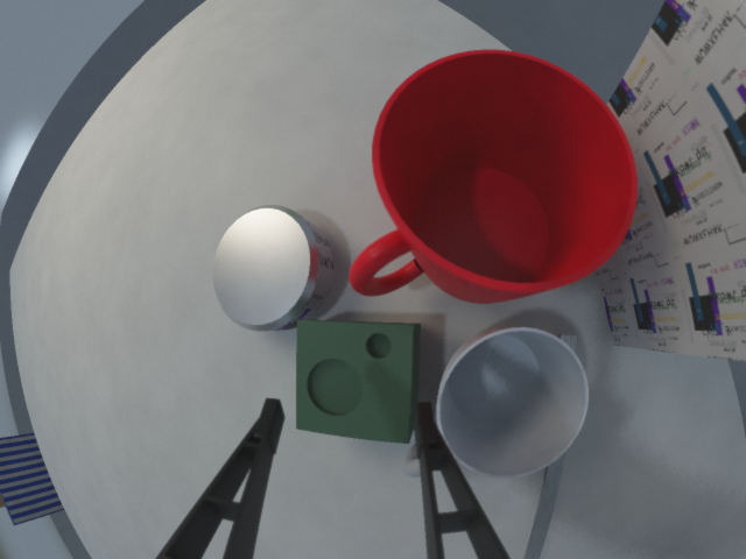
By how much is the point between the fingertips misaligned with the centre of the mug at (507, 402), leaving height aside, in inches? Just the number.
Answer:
2.7
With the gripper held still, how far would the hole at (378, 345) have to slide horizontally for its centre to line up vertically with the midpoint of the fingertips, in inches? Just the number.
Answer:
0.8
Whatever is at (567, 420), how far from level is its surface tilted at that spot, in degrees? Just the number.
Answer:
89
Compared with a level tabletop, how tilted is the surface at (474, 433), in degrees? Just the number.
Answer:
84
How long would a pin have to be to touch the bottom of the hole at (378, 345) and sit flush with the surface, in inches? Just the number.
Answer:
0.3
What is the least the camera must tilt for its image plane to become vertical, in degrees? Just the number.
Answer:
75
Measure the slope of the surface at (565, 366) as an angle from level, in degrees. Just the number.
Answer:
88
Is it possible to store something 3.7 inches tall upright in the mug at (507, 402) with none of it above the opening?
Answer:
No.
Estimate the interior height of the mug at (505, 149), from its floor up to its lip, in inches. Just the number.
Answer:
4.1
